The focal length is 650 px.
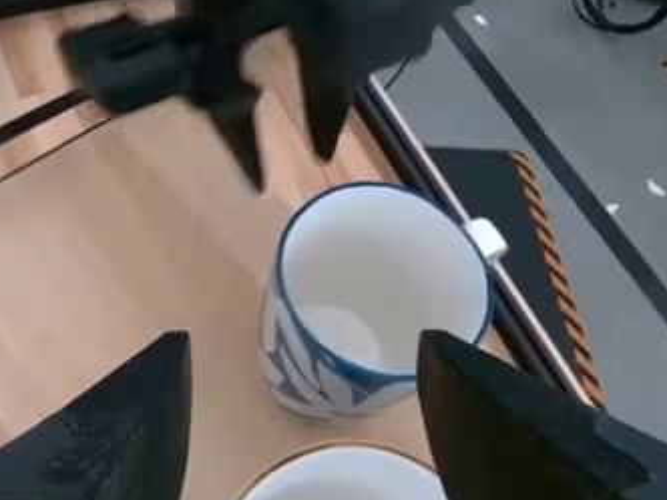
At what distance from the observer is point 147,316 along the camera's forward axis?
33.5cm

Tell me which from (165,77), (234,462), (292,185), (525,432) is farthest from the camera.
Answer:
(292,185)

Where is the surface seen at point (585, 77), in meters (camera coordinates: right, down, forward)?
(0.748, -0.521, 2.064)

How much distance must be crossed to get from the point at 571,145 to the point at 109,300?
1777mm

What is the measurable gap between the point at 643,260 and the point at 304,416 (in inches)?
64.17

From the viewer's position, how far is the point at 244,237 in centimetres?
37.4

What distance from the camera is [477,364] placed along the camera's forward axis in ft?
0.31

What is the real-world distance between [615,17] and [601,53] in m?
0.18

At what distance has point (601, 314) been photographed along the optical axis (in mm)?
1633

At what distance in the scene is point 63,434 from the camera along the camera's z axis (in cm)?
6.6

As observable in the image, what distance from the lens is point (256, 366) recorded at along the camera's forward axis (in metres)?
0.34

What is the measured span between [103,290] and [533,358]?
353 mm

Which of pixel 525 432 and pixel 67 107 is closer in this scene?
pixel 525 432

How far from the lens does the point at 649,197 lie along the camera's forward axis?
1.86 m

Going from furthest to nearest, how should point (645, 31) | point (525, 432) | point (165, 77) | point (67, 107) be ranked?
point (645, 31) > point (67, 107) > point (165, 77) > point (525, 432)

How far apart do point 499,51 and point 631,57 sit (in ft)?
1.45

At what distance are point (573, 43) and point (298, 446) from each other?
82.93 inches

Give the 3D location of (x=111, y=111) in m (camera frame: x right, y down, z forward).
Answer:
(-0.086, -0.053, 0.242)

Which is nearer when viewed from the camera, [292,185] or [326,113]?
[326,113]

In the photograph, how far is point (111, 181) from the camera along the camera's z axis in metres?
0.37

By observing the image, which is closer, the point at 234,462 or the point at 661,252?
the point at 234,462

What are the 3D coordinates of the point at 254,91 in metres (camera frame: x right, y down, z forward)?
(-0.035, -0.069, 0.280)

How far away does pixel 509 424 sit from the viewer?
79mm
